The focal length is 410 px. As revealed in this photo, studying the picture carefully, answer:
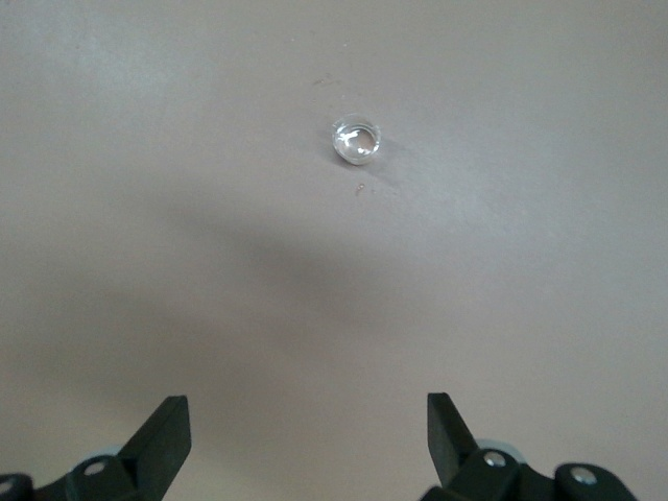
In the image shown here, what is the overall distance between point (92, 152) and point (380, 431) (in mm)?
507

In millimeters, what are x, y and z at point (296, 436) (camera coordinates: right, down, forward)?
(-51, 238, 519)

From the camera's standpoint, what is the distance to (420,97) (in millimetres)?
456

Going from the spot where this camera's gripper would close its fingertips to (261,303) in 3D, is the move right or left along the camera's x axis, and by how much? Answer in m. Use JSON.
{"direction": "left", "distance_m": 0.083}

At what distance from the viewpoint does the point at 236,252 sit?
501 mm

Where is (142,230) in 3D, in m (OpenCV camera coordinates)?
(-0.247, -0.028, 0.512)

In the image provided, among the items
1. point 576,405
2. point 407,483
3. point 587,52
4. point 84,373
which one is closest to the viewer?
point 587,52

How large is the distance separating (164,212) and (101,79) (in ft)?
0.592

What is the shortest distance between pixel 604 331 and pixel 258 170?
44.6cm

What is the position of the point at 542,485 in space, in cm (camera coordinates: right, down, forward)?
(5.2, 5.9, 10.0)

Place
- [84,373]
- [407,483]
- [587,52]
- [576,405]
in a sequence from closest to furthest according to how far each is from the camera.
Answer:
[587,52], [576,405], [407,483], [84,373]

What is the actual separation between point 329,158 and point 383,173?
0.218 feet

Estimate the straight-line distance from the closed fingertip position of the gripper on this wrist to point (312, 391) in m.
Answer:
0.366

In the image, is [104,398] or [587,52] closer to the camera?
[587,52]

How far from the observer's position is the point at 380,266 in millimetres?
483

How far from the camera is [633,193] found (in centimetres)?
44.2

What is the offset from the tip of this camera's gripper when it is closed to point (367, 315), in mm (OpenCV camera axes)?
(49, 17, 328)

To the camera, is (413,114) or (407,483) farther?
(407,483)

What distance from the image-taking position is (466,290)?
0.474 meters

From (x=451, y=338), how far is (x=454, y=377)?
0.049 m

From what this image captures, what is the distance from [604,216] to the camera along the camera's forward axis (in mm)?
448

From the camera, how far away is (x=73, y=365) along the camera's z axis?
544mm

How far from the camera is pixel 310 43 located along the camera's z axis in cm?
46.3

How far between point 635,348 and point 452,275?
0.733 feet

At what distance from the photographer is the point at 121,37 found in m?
0.487

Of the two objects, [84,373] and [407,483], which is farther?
[84,373]

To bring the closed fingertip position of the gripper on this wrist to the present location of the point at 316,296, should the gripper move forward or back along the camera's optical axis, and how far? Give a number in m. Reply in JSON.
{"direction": "forward", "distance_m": 0.332}
